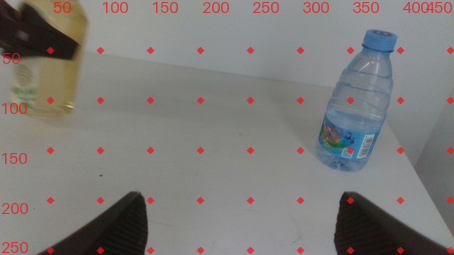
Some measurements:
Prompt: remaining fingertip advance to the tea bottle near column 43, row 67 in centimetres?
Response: 24 cm

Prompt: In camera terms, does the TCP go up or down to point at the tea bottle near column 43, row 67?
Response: Up

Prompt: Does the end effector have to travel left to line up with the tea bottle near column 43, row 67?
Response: Yes

